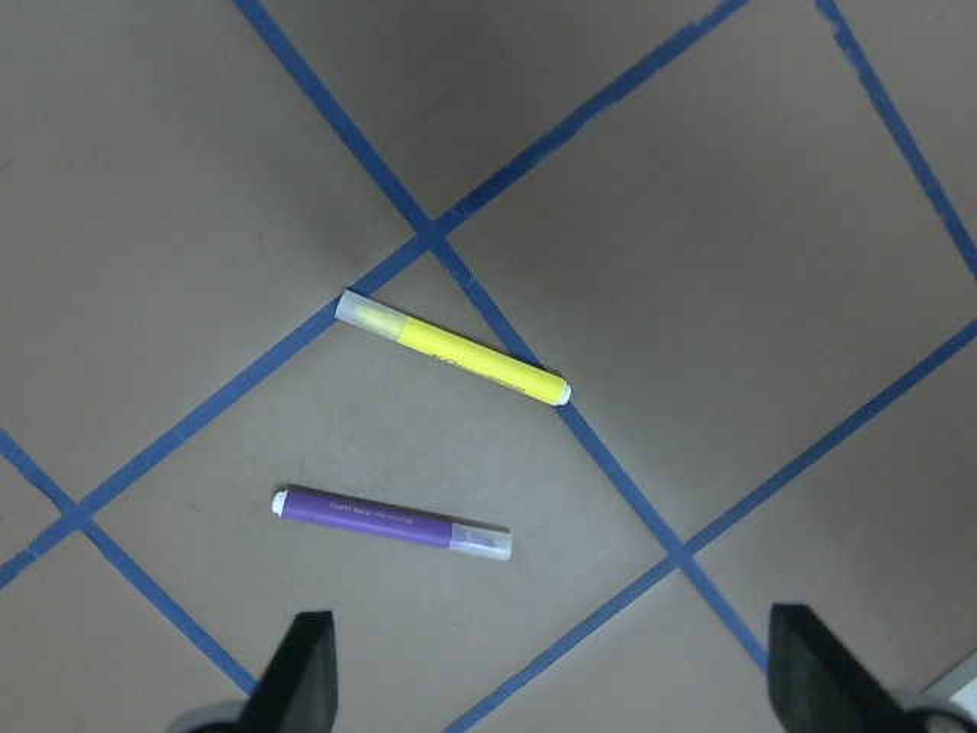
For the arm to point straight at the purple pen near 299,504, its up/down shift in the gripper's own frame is 4 centimetres down.
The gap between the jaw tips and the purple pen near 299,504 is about 25 centimetres.
